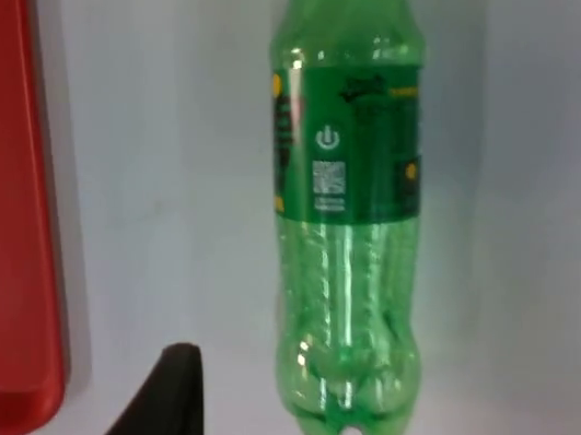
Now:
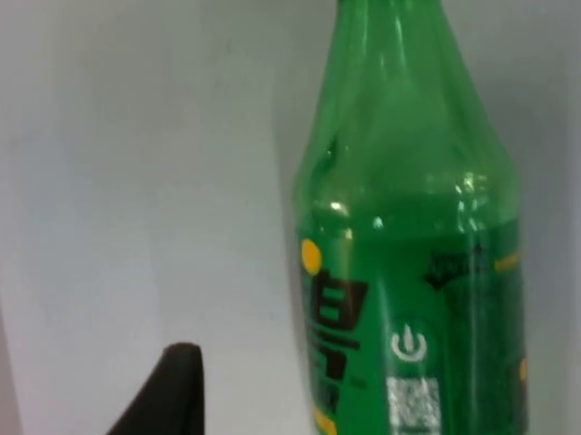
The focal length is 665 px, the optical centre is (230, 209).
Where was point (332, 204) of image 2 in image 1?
[293, 49]
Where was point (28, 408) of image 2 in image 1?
[89, 203]
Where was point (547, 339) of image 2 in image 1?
[458, 182]
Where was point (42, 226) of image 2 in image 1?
[108, 74]
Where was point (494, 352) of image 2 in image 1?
[385, 150]
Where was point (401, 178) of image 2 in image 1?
[333, 28]
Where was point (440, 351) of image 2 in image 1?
[347, 143]
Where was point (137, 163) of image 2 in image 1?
[176, 33]
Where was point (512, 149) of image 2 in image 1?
[443, 38]
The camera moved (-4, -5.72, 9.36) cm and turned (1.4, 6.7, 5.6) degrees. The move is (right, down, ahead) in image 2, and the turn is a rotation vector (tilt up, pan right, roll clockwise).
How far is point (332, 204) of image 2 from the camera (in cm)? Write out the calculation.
Match in image 1: (293, 49)
Lens distortion: small
Without the rotation = (293, 49) rotated by (-1.4, -6.7, -5.6) degrees = (200, 65)
Disparity in y = 65 - 204 = -139 px
Pixels from centre = 65 - 209 = -144 px
Depth = (focal length · move down - pixels from centre · move ahead) / disparity = (665 · (-5.72) - (-144) · 9.36) / (-139) = (-3803.8 - (-1347.84)) / (-139) = -2455.96 / (-139) = 17.7 cm
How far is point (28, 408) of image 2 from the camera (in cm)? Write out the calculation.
Match in image 1: (89, 203)
Lens distortion: small
Without the rotation = (89, 203) rotated by (-1.4, -6.7, -5.6) degrees = (6, 237)
Disparity in y = 237 - 408 = -171 px
Pixels from centre = 237 - 209 = 28 px
Depth = (focal length · move down - pixels from centre · move ahead) / disparity = (665 · (-5.72) - 28 · 9.36) / (-171) = (-3803.8 - 262.08) / (-171) = -4065.88 / (-171) = 23.8 cm
